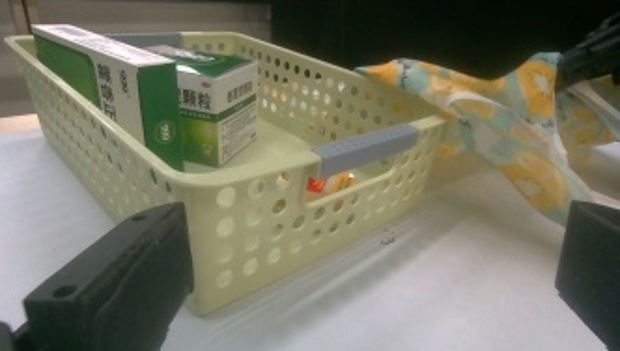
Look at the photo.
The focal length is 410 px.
Out of the raised bag near (499, 144) and the basket near (247, 221), the one further from the camera is the raised bag.
The z-distance from the camera to the surface at (83, 40) is twelve inches.
From the camera's viewpoint, the closer of the surface at (271, 331) and the surface at (587, 264) is the surface at (587, 264).
The estimated depth of the surface at (241, 210) from the camera is seven inches.
In this image, the depth of the surface at (426, 331) is roughly eight inches.
The camera is separated from the surface at (284, 333) by eight inches.
The estimated depth of the surface at (126, 271) from the camera is three inches.
